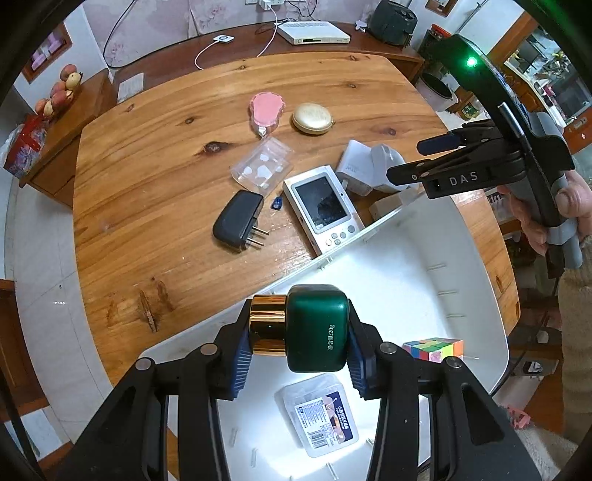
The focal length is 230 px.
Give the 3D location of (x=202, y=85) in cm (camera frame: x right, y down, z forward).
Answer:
(-15.1, -25.8, 27.0)

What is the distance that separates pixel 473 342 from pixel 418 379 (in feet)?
0.823

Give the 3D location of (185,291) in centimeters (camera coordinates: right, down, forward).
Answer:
(-11.5, 4.5, 21.1)

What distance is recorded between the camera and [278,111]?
0.256m

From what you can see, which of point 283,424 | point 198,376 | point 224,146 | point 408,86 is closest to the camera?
point 198,376

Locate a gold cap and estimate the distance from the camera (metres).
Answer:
(268,325), 0.091 metres

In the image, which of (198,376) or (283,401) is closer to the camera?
(198,376)

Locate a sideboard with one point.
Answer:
(259, 41)

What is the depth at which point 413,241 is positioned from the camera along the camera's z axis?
9.83 inches

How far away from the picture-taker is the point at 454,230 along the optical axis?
190mm

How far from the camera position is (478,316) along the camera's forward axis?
0.638ft

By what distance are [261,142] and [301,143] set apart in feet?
0.175

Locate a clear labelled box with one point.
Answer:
[320, 414]

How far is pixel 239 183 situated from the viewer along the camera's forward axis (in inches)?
9.46

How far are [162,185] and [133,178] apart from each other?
0.050 meters

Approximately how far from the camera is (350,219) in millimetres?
227

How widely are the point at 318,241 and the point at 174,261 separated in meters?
0.151

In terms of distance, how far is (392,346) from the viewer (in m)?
0.075

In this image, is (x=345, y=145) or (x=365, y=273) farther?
(x=345, y=145)

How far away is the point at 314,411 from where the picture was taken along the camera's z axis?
17.2 centimetres

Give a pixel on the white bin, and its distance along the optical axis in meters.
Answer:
[426,266], 0.249 meters

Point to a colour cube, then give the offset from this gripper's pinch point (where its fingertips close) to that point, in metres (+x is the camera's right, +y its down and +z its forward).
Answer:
(433, 350), offset (0.138, 0.069, 0.052)
